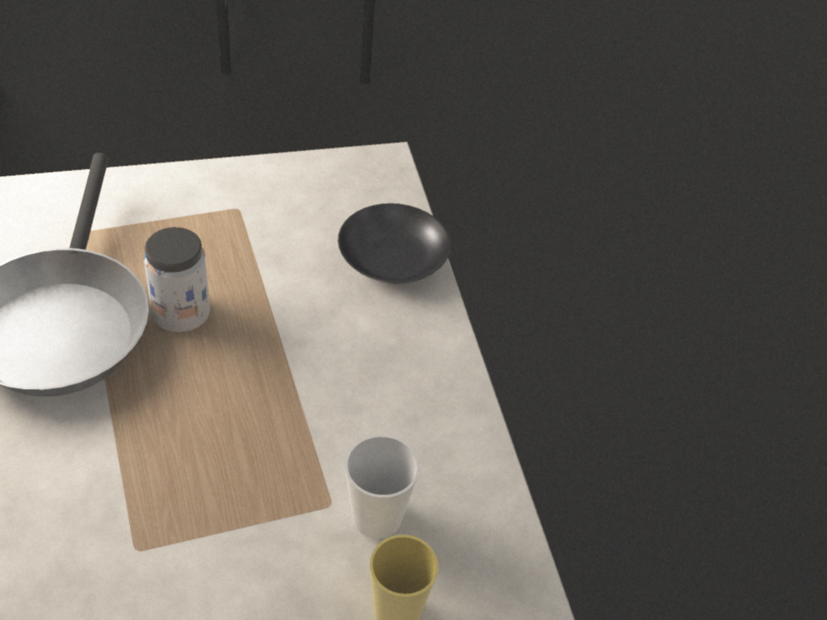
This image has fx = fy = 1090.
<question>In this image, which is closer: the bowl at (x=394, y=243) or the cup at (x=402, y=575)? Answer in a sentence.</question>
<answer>The cup is nearer the lens.</answer>
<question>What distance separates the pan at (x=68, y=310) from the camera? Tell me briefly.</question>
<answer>Close to 1.44 m.</answer>
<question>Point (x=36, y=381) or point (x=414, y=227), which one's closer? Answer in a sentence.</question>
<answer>It looks like point (x=36, y=381) is nearer.</answer>
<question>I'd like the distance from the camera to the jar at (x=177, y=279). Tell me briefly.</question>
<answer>Estimated at 1.36 m.</answer>
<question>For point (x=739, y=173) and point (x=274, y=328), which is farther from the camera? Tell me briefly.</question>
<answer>Looks like point (x=739, y=173).</answer>
